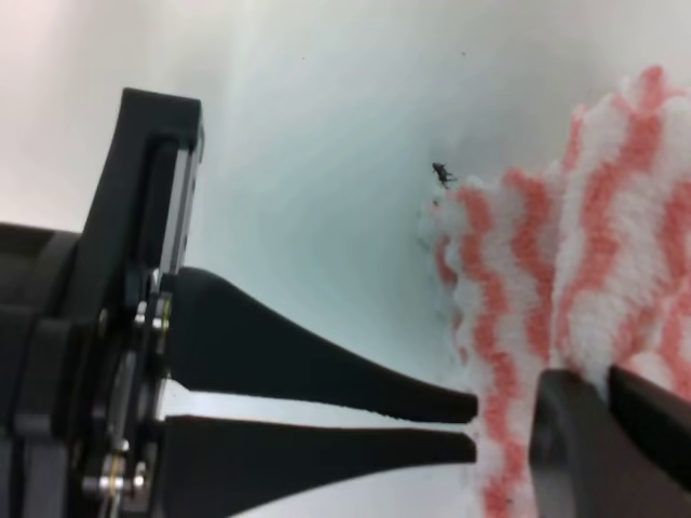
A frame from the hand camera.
Query: The point at (45,214): less than 4 inches from camera?
Result: No.
Query: What is the distance between the camera and the point at (283,409)? Use inches. Tell me briefly.
Result: It's about 8.2 inches away.
Query: Kindly provide the distance between the point at (45,214) and the point at (542,141). Use inches. Tell me briefly.
Result: Around 7.3 inches, point to point.
Query: Which would the camera see as farther away: the point at (199,50) or the point at (513,321)? Tell me briefly.
Result: It would be the point at (199,50).
Query: closer one? the point at (542,141) / the point at (292,222)
Tell me briefly.
Result: Looks like the point at (542,141).
Query: Please tell me the depth of the point at (330,491) as seen from the camera. Use inches. Tell me briefly.
Result: It's 7.9 inches away.
Query: Work out how far the point at (292,222) is from the point at (283,409). Use inches. Tell me briefly.
Result: Roughly 2.3 inches in a straight line.
Query: I want to know how far the point at (199,50) is from the point at (513,321). Use inches. Tell me briefly.
Result: roughly 5.6 inches
